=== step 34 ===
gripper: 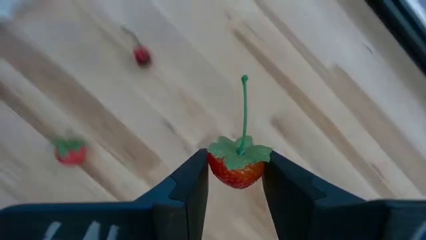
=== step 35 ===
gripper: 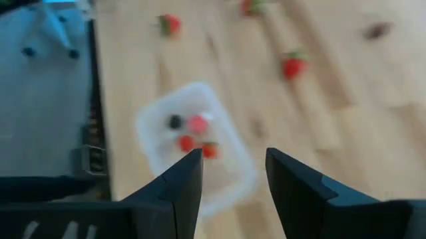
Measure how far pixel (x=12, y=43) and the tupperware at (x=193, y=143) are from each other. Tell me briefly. Looks like 162.0 cm.
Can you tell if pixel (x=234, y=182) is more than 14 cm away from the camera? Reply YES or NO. YES
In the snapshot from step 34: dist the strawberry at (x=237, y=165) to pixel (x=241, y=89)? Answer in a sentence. I get 18.7 cm.
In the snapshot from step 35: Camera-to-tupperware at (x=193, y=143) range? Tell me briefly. Estimated at 33.9 cm.
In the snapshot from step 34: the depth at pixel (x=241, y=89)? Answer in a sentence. The depth is 26.8 cm.
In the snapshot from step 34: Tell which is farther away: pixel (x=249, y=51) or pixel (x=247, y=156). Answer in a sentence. Pixel (x=249, y=51), it's more distant.
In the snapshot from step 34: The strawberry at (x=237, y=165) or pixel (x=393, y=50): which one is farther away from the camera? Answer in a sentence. Pixel (x=393, y=50) is the more distant one.
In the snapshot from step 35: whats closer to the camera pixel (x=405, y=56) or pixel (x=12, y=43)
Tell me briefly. Looks like pixel (x=405, y=56).
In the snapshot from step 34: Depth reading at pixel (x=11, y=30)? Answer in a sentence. I'd say 23.9 cm.
